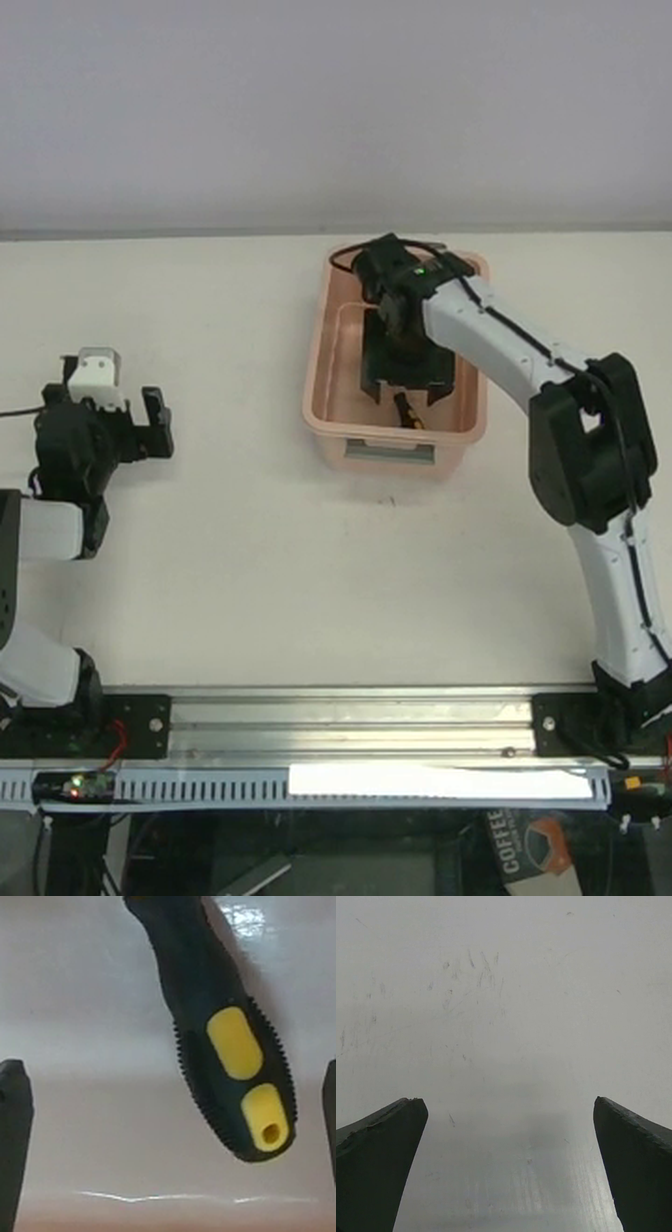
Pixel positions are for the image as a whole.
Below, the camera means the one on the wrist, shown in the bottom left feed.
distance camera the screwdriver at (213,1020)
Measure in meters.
0.165 meters
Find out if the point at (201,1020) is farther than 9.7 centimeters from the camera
yep
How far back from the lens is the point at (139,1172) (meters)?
0.220 meters
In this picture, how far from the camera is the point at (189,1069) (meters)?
0.174 meters
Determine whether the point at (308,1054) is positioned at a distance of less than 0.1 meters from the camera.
nope
